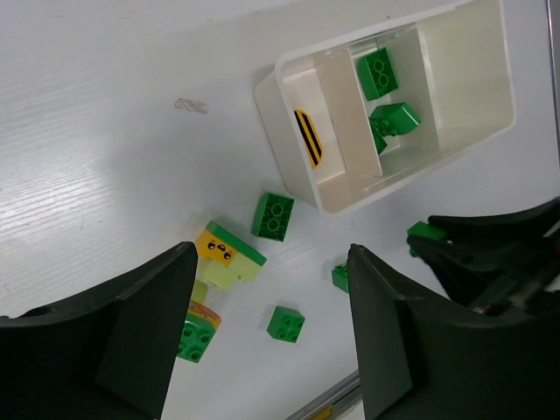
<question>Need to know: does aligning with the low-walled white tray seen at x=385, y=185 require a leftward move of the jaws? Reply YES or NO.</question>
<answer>NO</answer>
